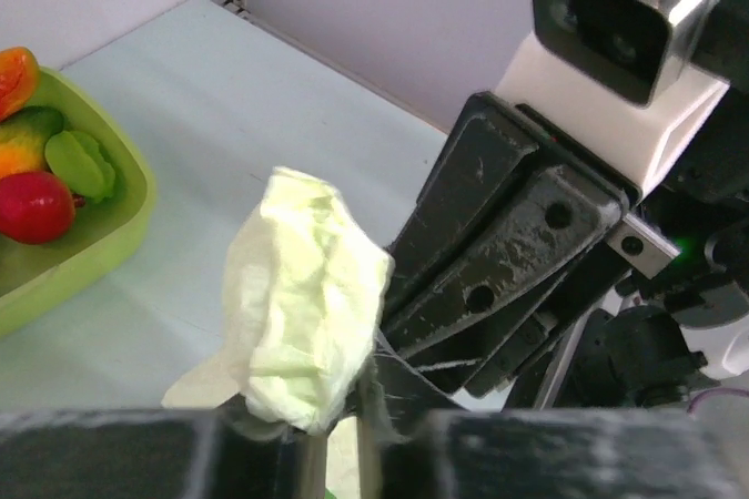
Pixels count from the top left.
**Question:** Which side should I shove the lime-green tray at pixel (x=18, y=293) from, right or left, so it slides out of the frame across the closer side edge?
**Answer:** right

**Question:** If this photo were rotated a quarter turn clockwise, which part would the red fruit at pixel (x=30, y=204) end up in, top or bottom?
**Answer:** top

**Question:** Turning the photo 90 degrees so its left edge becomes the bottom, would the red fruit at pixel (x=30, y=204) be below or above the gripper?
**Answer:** below

